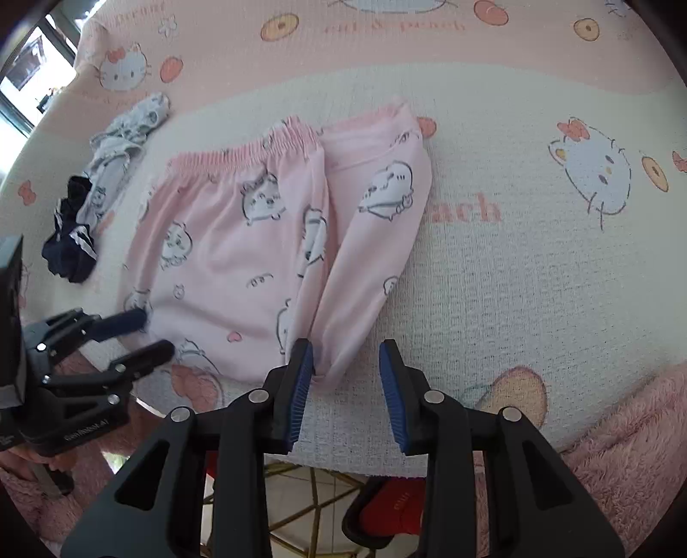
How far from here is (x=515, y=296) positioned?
0.125 m

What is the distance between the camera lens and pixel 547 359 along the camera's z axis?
0.110m

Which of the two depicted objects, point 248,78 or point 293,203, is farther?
point 248,78

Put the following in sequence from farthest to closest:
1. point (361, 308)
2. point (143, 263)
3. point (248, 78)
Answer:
point (248, 78) → point (143, 263) → point (361, 308)

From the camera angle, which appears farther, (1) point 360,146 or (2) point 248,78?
(2) point 248,78

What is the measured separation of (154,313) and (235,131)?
206 mm

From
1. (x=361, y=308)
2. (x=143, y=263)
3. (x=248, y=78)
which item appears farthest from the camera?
(x=248, y=78)

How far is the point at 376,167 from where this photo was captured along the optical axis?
0.160m

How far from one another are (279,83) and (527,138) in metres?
0.288

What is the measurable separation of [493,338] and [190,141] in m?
0.378

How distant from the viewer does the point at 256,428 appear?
66 mm

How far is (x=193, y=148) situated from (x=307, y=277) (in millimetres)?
260

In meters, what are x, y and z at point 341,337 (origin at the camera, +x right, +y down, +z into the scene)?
(-0.001, 0.025, 0.128)

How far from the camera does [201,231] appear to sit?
0.183 metres

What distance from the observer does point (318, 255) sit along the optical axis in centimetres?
13.6

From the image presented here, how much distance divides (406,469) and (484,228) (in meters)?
0.146

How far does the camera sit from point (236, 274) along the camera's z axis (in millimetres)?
163

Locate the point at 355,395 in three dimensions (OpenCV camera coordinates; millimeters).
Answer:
(7, 58, 134)

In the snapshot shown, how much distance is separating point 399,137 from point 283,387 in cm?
16.9

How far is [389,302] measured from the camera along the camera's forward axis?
143 millimetres

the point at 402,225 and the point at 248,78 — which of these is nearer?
the point at 402,225

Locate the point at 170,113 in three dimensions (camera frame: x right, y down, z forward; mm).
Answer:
(-319, -321, 329)

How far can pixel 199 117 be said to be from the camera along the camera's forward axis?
282 millimetres
